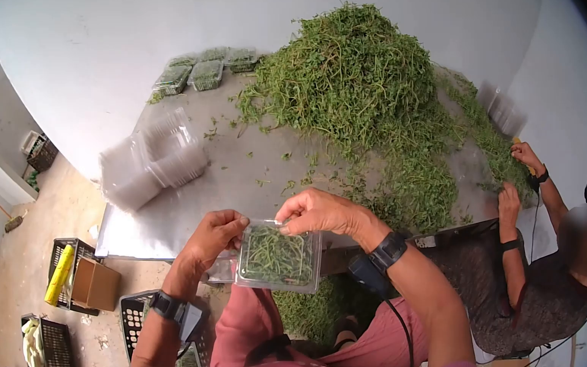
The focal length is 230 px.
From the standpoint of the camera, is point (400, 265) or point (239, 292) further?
point (239, 292)

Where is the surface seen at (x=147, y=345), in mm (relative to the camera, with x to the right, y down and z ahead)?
(-214, 237, 231)

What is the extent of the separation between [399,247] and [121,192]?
504mm

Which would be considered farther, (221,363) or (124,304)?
(124,304)

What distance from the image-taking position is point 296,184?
502mm

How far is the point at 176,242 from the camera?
41.5 centimetres

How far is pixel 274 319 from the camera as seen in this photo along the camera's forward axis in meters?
0.48

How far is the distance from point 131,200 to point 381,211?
0.53 metres

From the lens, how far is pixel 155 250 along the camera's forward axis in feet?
1.33

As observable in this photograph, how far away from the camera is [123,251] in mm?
397

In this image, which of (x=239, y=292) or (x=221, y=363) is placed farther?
(x=239, y=292)

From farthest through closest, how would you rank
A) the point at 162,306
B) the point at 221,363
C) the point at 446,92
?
1. the point at 446,92
2. the point at 221,363
3. the point at 162,306

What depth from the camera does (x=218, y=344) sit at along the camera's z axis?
39.1 cm

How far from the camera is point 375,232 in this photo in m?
0.31

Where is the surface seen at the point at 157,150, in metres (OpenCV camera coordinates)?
(-0.310, -0.081, 0.467)

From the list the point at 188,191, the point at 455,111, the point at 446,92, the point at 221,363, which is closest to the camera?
the point at 221,363

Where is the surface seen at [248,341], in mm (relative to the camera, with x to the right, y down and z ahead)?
(-90, 334, 406)

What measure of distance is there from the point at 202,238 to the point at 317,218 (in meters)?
0.17

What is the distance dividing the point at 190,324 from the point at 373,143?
0.56m

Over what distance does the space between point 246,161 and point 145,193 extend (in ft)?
0.79

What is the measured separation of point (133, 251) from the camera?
1.309ft

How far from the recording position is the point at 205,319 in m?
0.93

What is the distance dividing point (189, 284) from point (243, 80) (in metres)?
0.67
